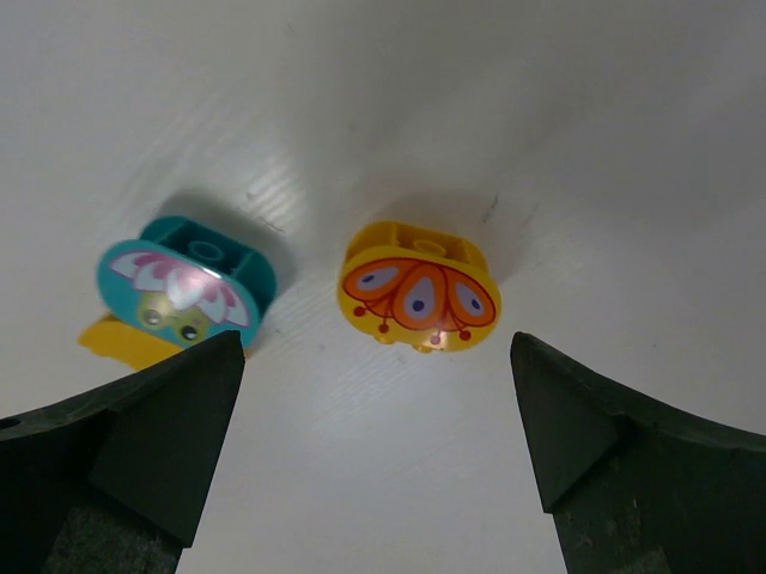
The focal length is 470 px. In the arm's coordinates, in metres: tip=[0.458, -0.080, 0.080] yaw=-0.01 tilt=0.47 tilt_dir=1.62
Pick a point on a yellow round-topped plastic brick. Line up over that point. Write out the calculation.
Yellow round-topped plastic brick: pixel (415, 286)
Where the gripper would land: (381, 302)
Gap right in the picture ≈ 0.013 m
Gap up in the picture ≈ 0.007 m
Picture right, in the arm's axes = (cos(yaw), sin(yaw)) = (cos(-0.01), sin(-0.01)) = (1.000, -0.010)
Picture up, in the arm's axes = (-sin(yaw), cos(yaw)) = (0.010, 1.000)
Move = gap right × picture right + gap up × picture up = 0.013 × (1.000, -0.010) + 0.007 × (0.010, 1.000) = (0.013, 0.007) m
Goal = tip + move = (0.458, -0.080) + (0.013, 0.007) = (0.471, -0.073) m
Length of the move = √(0.013² + 0.007²) = 0.015 m
Lined up already (within 0.02 m)? 0.015 < 0.02, so yes
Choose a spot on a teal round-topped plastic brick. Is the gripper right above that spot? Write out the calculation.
Teal round-topped plastic brick: pixel (184, 284)
Where the gripper would land: (381, 302)
Gap right in the picture ≈ -0.073 m
Gap up in the picture ≈ 0.007 m
Picture right, in the arm's axes = (cos(yaw), sin(yaw)) = (cos(-0.01), sin(-0.01)) = (1.000, -0.010)
Picture up, in the arm's axes = (-sin(yaw), cos(yaw)) = (0.010, 1.000)
Move = gap right × picture right + gap up × picture up = -0.073 × (1.000, -0.010) + 0.007 × (0.010, 1.000) = (-0.073, 0.008) m
Goal = tip + move = (0.458, -0.080) + (-0.073, 0.008) = (0.385, -0.072) m
Length of the move = √((-0.073)² + 0.008²) = 0.073 m
Lined up (within 0.02 m)? 0.073 ≥ 0.02, so no
